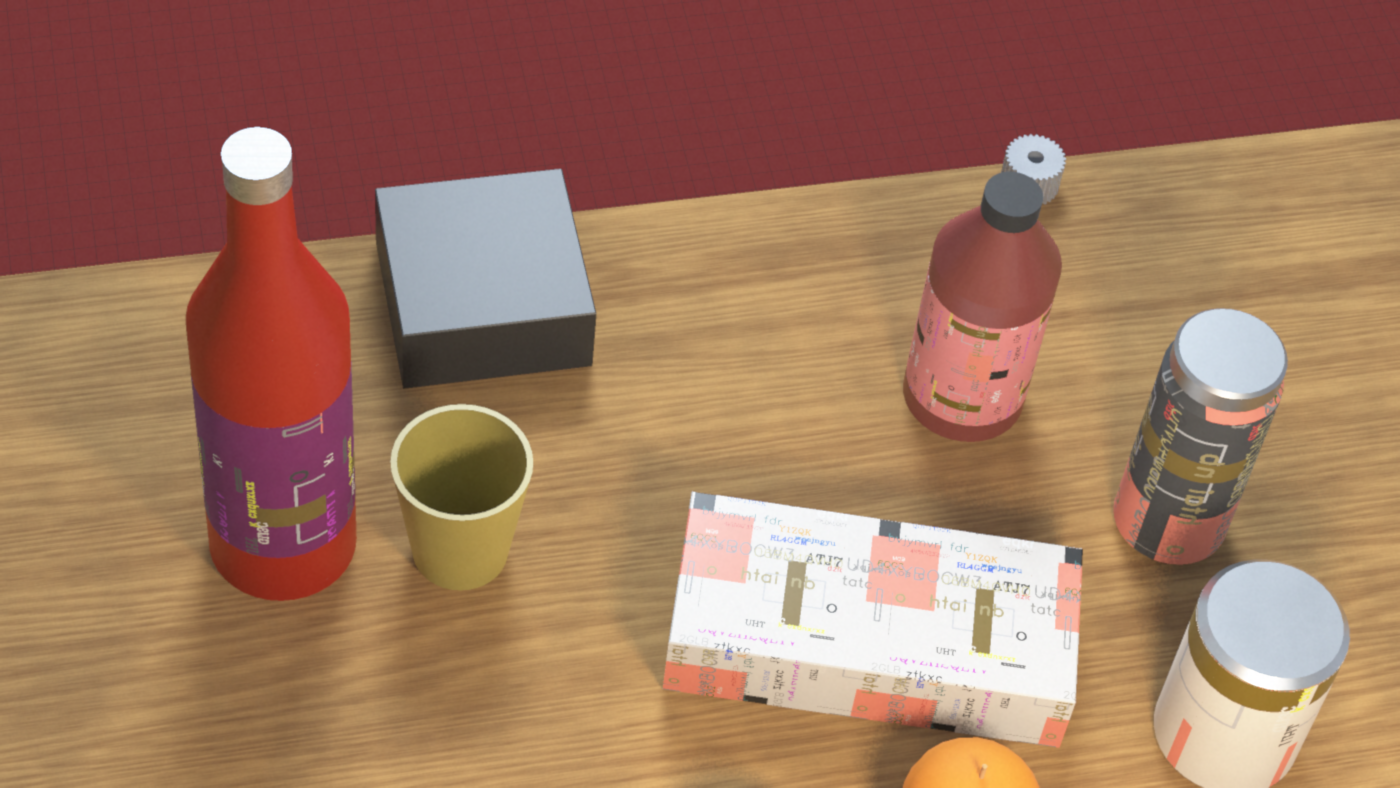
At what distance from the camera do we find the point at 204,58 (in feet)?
9.24

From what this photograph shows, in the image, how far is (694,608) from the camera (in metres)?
1.42

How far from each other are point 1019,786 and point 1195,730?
0.338 feet

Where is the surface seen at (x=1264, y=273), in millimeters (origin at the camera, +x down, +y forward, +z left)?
(-69, 1643, -325)

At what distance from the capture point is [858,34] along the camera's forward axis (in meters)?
2.90

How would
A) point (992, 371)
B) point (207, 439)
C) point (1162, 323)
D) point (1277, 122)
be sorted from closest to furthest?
point (207, 439) → point (992, 371) → point (1162, 323) → point (1277, 122)

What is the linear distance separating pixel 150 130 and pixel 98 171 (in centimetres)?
7.0

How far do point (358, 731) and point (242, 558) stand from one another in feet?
0.35

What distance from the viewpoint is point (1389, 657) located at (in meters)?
1.49

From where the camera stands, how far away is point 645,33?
2.88 meters

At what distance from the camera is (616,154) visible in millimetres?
2783

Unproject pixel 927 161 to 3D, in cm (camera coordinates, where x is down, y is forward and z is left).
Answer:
(-22.9, 280.9, -22.4)

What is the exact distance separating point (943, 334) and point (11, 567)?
1.624 ft

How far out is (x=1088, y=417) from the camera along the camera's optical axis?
5.154 feet

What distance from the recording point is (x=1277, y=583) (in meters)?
1.38

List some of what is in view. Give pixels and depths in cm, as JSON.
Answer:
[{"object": "cup", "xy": [461, 481], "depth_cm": 148.0}, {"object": "bottle", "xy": [983, 314], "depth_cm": 146.7}]

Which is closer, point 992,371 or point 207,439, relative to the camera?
point 207,439

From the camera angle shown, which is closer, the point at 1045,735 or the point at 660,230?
the point at 1045,735
